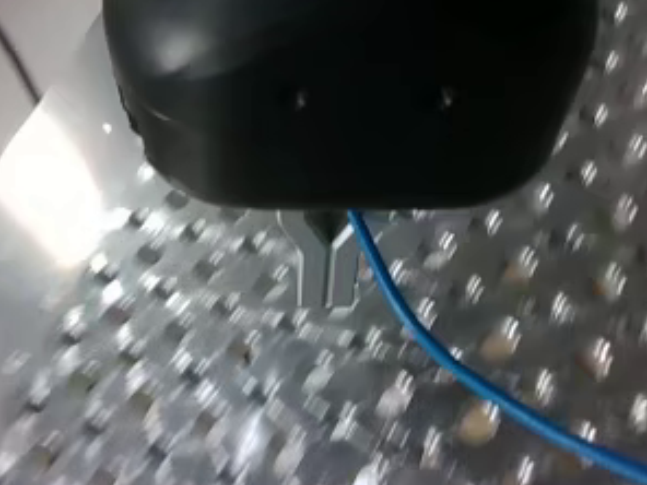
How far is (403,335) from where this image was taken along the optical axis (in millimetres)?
168

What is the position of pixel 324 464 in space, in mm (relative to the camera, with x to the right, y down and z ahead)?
(0, 52, 155)

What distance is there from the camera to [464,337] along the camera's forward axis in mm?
165

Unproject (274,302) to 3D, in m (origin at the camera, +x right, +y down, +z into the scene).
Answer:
(-0.013, 0.016, 0.179)

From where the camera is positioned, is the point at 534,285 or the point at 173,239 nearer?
the point at 534,285

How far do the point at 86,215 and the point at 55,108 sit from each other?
54mm

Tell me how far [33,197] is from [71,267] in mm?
34

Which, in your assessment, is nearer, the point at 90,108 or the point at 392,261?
the point at 392,261

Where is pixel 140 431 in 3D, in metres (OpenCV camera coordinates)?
(-0.047, 0.048, 0.166)

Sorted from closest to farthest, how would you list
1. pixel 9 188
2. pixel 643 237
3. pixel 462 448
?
pixel 462 448
pixel 643 237
pixel 9 188

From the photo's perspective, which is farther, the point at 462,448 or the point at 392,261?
the point at 392,261

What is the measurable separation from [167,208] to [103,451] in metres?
0.074

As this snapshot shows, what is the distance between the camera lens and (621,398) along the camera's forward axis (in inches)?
5.99

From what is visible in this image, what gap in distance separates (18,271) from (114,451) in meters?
0.070

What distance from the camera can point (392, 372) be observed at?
16.3 cm

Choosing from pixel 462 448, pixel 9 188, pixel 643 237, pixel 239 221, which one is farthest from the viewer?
pixel 9 188

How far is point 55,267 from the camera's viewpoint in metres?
0.198

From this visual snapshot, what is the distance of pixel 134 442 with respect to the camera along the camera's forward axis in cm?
16.5

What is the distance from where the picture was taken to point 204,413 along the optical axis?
0.542ft

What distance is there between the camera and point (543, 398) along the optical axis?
15.5cm

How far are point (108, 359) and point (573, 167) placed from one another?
0.450 ft

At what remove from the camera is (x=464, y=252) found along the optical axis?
0.178 meters

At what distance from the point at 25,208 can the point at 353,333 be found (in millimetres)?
119
